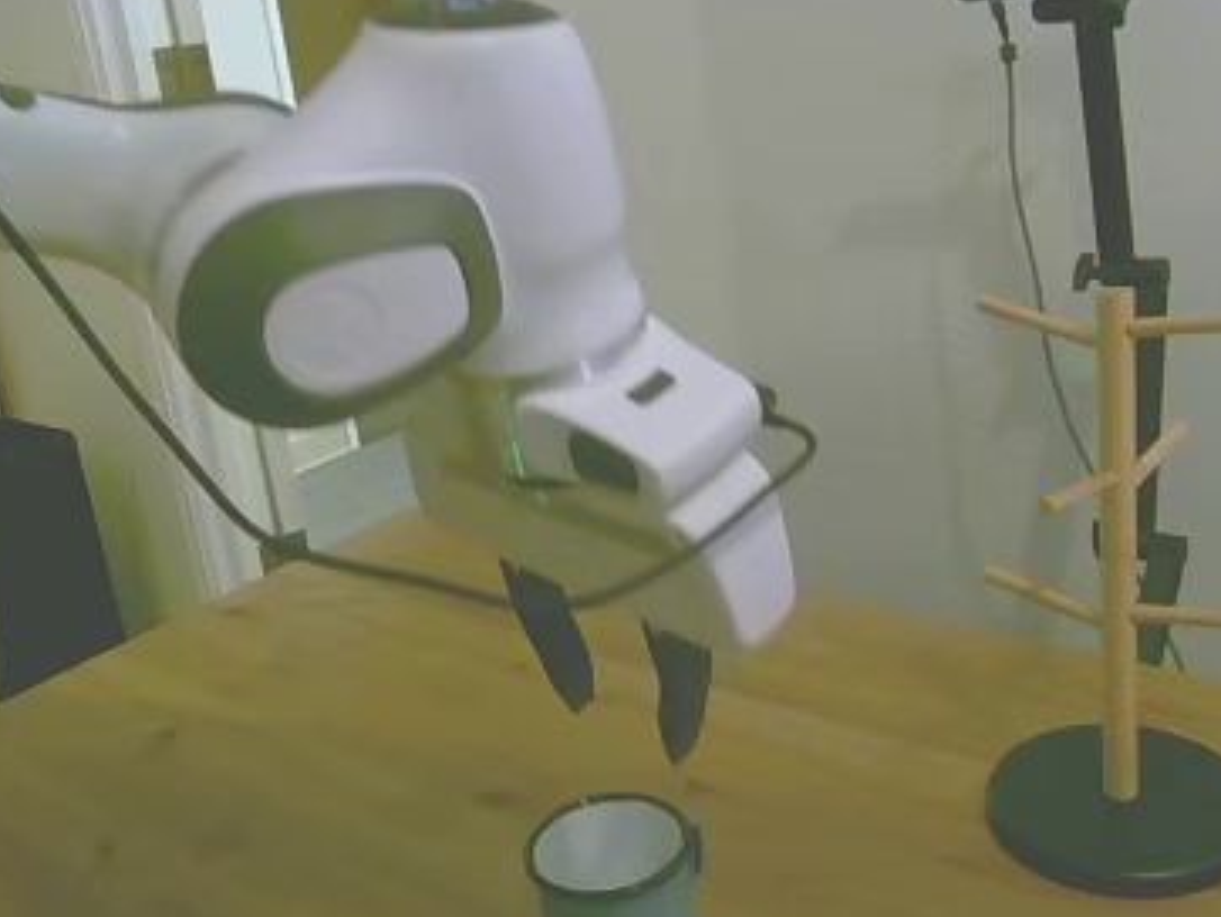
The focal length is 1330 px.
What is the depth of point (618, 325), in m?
0.512
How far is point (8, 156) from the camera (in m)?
0.490
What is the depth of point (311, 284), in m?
0.432
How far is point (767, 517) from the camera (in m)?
0.518
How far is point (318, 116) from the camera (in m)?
0.461
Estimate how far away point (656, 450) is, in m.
0.489
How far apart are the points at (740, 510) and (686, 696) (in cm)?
13.0
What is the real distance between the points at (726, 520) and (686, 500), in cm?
1.8
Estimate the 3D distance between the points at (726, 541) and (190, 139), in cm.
25.8
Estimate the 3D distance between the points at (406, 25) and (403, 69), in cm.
2.0
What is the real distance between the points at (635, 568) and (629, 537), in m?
0.015
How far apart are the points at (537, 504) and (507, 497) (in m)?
0.020
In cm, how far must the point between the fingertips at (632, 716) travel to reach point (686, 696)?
5.8
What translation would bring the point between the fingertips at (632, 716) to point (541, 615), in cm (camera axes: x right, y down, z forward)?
-4.4, -5.1, -1.0
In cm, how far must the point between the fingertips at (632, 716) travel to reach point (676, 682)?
7.0
